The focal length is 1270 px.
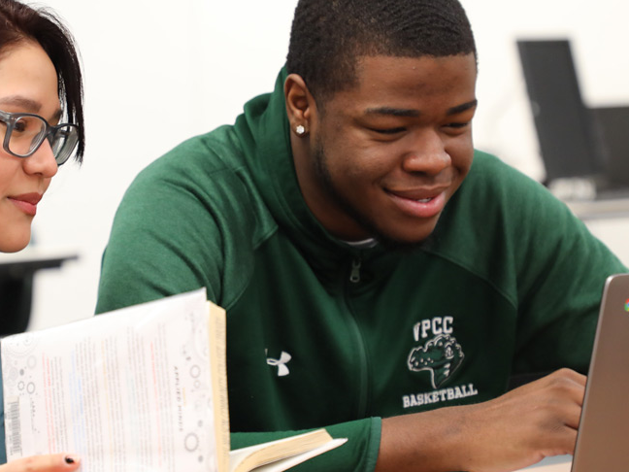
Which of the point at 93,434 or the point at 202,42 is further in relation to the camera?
the point at 202,42

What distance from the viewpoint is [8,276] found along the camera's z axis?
3.42m

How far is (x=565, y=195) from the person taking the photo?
4.83m

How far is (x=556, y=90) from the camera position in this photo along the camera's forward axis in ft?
15.4

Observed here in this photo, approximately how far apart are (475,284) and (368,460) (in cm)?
48

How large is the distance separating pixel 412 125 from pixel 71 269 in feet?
9.39

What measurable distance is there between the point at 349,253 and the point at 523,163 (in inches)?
159

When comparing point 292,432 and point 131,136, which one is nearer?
point 292,432

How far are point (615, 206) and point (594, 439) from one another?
3669 mm

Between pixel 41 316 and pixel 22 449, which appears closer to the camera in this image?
pixel 22 449

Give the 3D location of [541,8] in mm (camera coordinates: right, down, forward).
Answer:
(963, -975, 5527)

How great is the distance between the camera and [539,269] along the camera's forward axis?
5.73 feet

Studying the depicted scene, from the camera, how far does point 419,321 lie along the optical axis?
1686 mm

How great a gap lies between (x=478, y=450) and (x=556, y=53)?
141 inches

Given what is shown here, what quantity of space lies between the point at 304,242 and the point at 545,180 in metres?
3.23

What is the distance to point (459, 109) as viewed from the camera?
5.00ft

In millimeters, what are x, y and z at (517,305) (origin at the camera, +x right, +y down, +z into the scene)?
(269, 91, 1747)

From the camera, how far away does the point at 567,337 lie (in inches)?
68.8

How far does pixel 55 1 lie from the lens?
159 inches

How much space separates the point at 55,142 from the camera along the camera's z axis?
134 centimetres

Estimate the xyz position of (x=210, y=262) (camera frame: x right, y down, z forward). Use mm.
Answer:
(-124, 32, 1512)

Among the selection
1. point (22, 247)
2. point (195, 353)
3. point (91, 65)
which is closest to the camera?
point (195, 353)

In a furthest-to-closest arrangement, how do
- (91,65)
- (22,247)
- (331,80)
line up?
(91,65) → (331,80) → (22,247)
